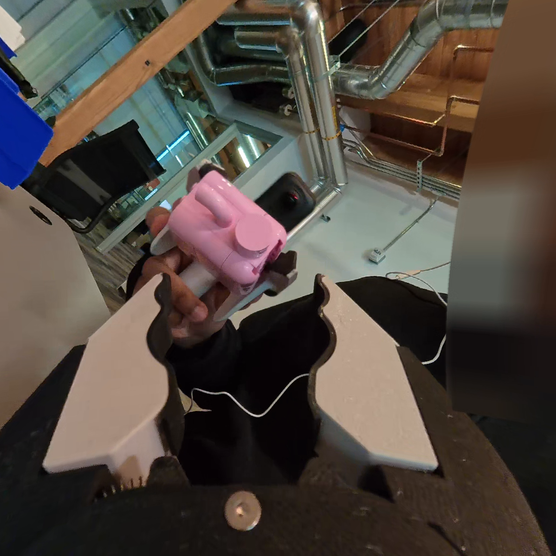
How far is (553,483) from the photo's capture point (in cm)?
22.8

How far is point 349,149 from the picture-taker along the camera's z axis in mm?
3633

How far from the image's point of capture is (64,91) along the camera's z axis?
4.464 m

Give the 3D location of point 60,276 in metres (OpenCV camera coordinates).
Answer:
(-0.239, -0.001, 0.309)

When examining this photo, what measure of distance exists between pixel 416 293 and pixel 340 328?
1.085 feet

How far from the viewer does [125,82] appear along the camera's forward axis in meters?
2.336

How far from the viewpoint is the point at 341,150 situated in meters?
3.116

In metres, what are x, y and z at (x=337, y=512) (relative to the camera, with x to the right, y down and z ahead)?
(0.010, 0.039, 0.048)

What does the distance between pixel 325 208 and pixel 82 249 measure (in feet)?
8.634

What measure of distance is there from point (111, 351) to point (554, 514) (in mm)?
309

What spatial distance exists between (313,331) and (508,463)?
20.1 centimetres

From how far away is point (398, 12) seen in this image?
2.813 metres

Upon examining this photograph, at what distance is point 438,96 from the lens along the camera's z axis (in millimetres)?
2684

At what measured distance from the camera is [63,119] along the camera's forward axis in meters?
2.182

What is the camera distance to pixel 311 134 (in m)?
3.106

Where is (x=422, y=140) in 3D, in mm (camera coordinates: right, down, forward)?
(1379, -1301, 3235)

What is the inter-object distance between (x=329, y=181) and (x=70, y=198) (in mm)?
2588

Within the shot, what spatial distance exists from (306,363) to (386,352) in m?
0.265
